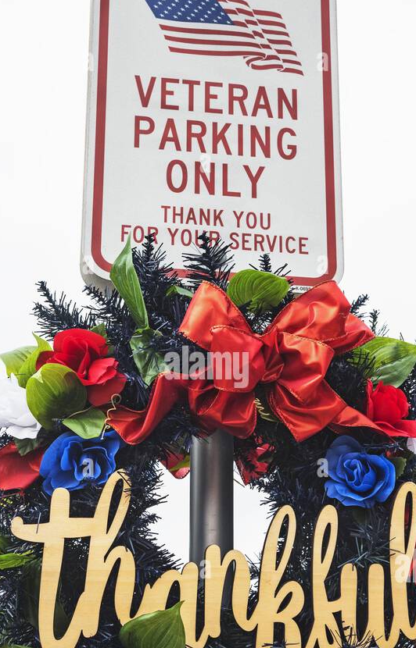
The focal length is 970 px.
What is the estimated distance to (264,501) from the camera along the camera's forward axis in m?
1.66

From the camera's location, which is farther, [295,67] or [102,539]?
[295,67]

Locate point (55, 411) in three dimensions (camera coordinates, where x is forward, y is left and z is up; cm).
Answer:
(157, 25, -14)

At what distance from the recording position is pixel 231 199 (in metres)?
1.90

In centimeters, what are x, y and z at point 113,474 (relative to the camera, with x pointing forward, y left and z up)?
(149, 15, -23)

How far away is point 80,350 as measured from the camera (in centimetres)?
159

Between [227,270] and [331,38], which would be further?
[331,38]

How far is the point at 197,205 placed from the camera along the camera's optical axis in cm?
188

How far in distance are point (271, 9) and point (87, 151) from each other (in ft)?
1.71

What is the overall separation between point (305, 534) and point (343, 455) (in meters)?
0.14

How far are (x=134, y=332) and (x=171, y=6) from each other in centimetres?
77

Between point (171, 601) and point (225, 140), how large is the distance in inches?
36.5

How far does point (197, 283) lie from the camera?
1.67 m

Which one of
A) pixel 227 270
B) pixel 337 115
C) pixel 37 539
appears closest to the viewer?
pixel 37 539

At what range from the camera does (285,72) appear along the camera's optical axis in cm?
202

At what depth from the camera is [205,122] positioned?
76.5 inches

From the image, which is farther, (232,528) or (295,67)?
(295,67)

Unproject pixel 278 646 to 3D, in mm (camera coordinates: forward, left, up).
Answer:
(1417, -106, -481)

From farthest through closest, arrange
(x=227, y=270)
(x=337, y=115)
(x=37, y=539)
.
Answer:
1. (x=337, y=115)
2. (x=227, y=270)
3. (x=37, y=539)

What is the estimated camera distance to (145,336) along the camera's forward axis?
158cm

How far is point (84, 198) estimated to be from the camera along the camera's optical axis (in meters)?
1.84

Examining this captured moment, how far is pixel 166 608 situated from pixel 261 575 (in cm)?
15

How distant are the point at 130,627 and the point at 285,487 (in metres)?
0.38
